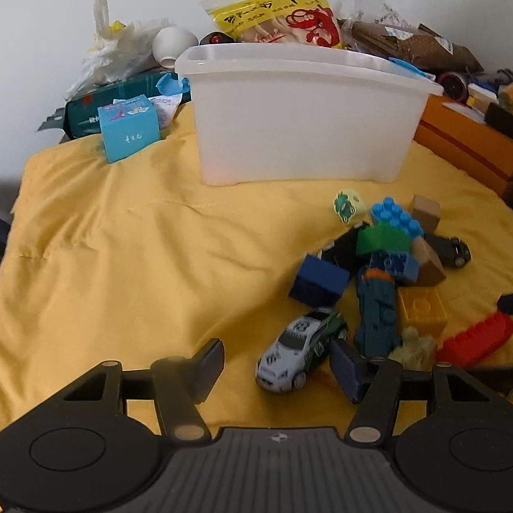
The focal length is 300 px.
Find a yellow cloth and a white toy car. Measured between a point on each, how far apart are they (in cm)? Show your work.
Yellow cloth: pixel (117, 274), depth: about 20.0 cm
White toy car: pixel (301, 350), depth: about 14.8 cm
Offset across the image: about 13.6 cm
Depth offset = 20.0 - 14.8 = 5.2 cm
Straight-line distance = sqrt(offset across the image^2 + depth offset^2) = sqrt(13.6^2 + 5.2^2) = 14.6 cm
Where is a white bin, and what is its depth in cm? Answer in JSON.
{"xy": [309, 126], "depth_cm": 25.9}
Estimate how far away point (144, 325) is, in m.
0.176
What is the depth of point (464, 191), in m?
0.316
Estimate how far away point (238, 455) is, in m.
0.054
